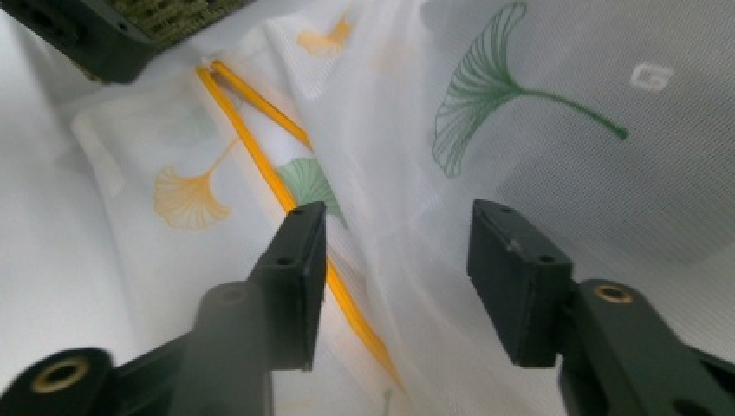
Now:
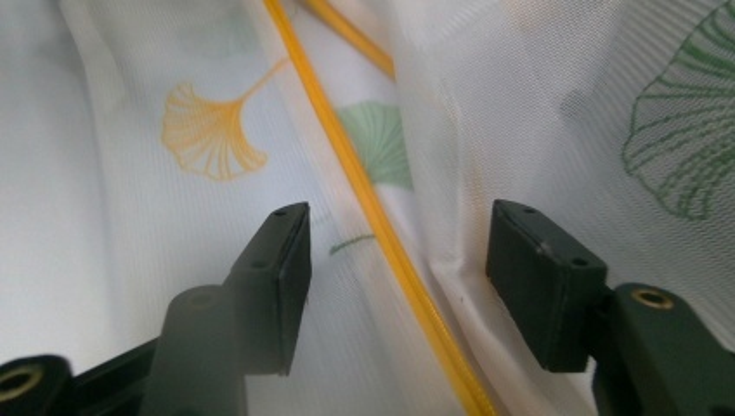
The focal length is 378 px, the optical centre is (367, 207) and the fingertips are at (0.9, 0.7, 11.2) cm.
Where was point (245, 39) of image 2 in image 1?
[207, 129]
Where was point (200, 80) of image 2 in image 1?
[178, 163]
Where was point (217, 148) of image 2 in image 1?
[195, 208]
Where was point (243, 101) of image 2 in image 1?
[210, 173]
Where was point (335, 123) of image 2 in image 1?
[275, 178]
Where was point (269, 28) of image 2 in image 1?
[222, 118]
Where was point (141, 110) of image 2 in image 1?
[137, 192]
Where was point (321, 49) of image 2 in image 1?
[259, 128]
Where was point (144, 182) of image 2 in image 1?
[146, 241]
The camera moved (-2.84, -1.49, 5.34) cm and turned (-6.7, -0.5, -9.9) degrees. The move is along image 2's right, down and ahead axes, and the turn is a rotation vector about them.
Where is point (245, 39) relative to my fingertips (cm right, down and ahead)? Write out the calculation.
Match in image 1: (207, 129)
Lens distortion: small
Without the rotation = (207, 129) rotated by (6.7, 0.5, 9.9) degrees = (225, 55)
Parallax in x = 225 - 245 = -20 px
Pixels from centre = 225 - 367 = -142 px
Depth = (focal length · move right - pixels from centre · move ahead) / parallax = (378 · (-2.84) - (-142) · 5.34) / (-20) = (-1073.52 - (-758.28)) / (-20) = -315.24 / (-20) = 15.8 cm
Right of the camera = (x - centre x) · depth / focal length = (245 - 367) · 15.8 / 378 = -5.1 cm
Down from the camera = (y - centre y) · depth / focal length = (39 - 207) · 15.8 / 378 = -7.0 cm
From the fingertips = (right, down, depth) - fingertips = (-5.1, -7.0, 15.8) - (0.9, 0.7, 11.2) = (-6.0, -7.7, 4.6) cm
Is that point where the fingertips would close? no
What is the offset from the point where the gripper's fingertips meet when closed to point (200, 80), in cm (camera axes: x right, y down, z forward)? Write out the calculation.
Match in image 1: (178, 163)
Lens distortion: small
Without the rotation = (178, 163) rotated by (6.7, 0.5, 9.9) degrees = (192, 85)
Parallax in x = 192 - 200 = -8 px, too small to triangulate
Depth ≈ 15.1 cm
Right of the camera = (x - centre x) · depth / focal length = (200 - 367) · 15.1 / 378 = -6.7 cm
Down from the camera = (y - centre y) · depth / focal length = (80 - 207) · 15.1 / 378 = -5.1 cm
From the fingertips = (right, down, depth) - fingertips = (-6.7, -5.1, 15.1) - (0.9, 0.7, 11.2) = (-7.6, -5.8, 3.9) cm
Is that point where the fingertips would close? no
